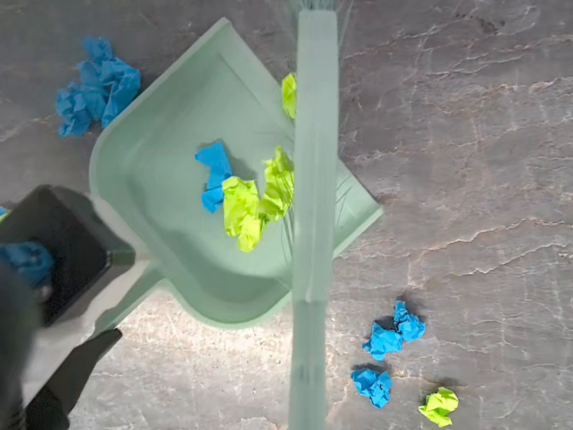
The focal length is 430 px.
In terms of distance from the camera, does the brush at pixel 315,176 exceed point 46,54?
Nope.
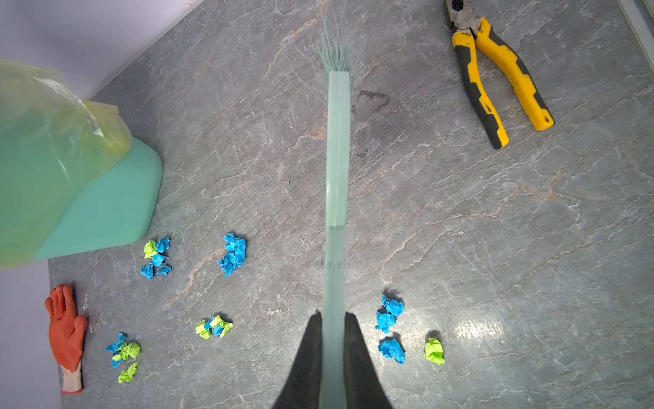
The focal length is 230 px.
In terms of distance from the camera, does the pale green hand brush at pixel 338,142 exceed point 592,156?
Nope.
